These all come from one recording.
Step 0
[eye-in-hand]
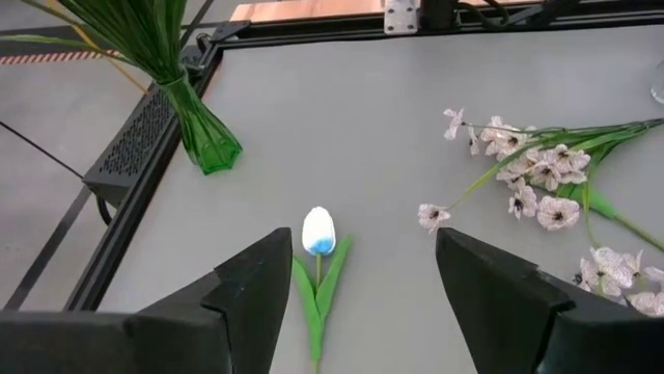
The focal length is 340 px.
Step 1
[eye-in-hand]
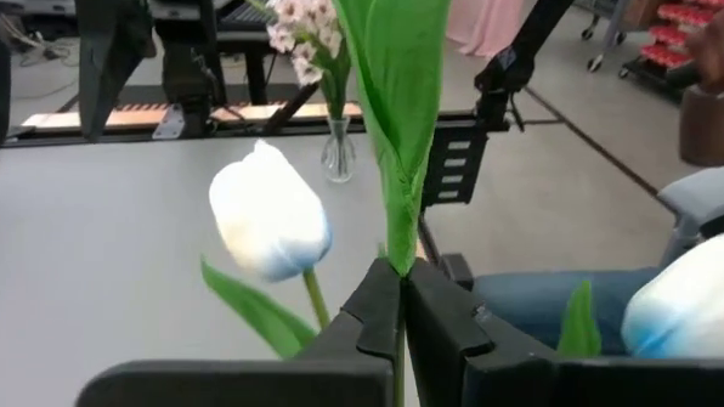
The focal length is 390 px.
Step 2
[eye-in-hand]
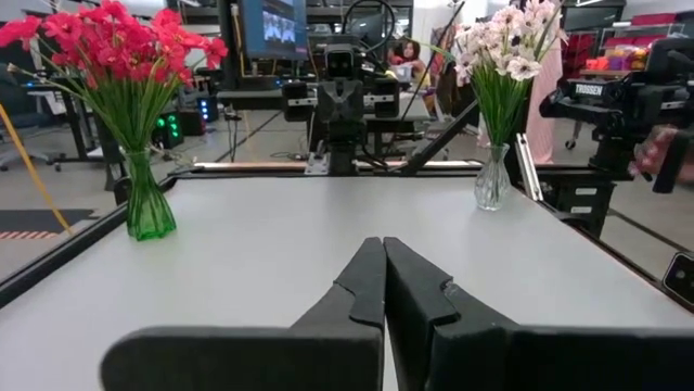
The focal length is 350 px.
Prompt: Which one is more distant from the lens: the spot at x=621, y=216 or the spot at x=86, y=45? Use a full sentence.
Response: Of the spot at x=621, y=216 and the spot at x=86, y=45, the one with the larger depth is the spot at x=621, y=216.

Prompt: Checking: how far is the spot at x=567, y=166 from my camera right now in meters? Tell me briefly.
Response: From the lens, the spot at x=567, y=166 is about 0.825m away.

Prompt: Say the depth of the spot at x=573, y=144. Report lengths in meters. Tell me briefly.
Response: The spot at x=573, y=144 sits 4.696m from the camera.

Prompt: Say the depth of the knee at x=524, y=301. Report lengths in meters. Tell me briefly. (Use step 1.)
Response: Measured from the camera, the knee at x=524, y=301 is 0.492m away.

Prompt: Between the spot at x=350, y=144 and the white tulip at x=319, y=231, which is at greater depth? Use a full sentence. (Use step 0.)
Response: Between the white tulip at x=319, y=231 and the spot at x=350, y=144, the one that lies farther from the camera is the spot at x=350, y=144.

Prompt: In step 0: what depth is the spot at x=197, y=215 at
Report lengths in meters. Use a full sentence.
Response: The camera sees the spot at x=197, y=215 at a depth of 0.388m.

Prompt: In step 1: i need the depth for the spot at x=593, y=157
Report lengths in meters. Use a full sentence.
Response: The spot at x=593, y=157 has a depth from the camera of 2.727m.

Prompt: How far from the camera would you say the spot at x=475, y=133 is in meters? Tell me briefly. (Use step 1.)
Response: The spot at x=475, y=133 sits 0.862m from the camera.

